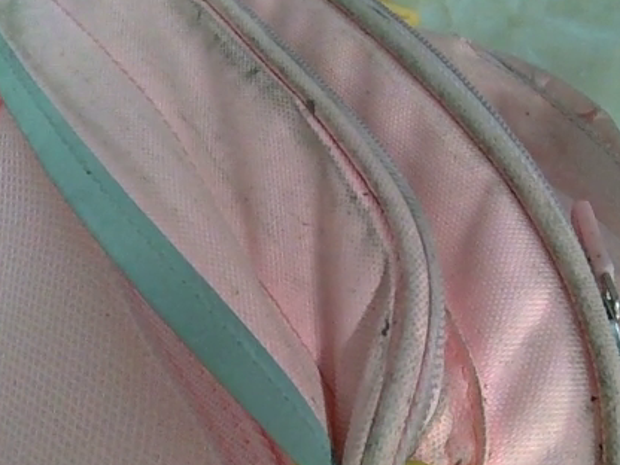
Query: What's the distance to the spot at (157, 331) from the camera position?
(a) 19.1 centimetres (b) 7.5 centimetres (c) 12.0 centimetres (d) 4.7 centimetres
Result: c
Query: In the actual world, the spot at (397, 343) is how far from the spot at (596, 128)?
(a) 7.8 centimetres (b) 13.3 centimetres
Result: b
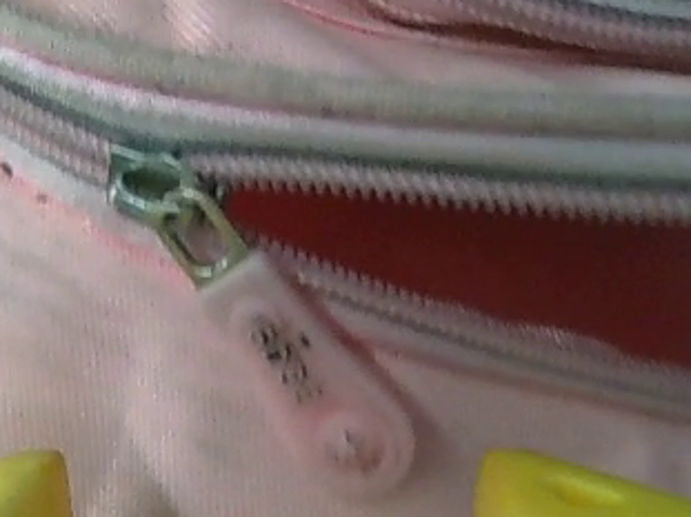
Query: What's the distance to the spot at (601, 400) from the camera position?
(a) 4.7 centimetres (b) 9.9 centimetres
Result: b
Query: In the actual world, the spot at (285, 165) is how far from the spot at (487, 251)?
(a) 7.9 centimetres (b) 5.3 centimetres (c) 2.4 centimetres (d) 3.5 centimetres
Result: c
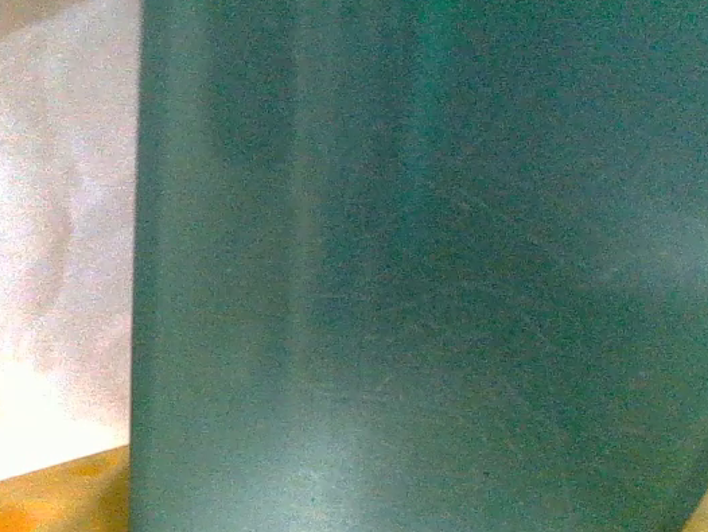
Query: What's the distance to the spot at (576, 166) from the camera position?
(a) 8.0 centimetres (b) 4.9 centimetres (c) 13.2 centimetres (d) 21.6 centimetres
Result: b
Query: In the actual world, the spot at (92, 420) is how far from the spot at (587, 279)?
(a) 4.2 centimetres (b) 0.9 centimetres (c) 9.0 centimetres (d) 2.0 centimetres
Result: c
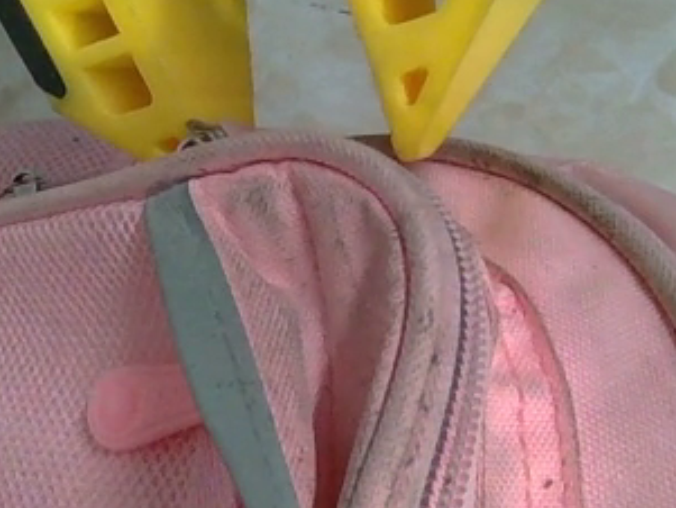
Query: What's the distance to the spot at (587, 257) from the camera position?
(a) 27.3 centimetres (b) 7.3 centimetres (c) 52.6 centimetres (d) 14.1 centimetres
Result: d
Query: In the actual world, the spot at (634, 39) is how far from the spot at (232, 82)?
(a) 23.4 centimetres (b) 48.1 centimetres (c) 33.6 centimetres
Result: a
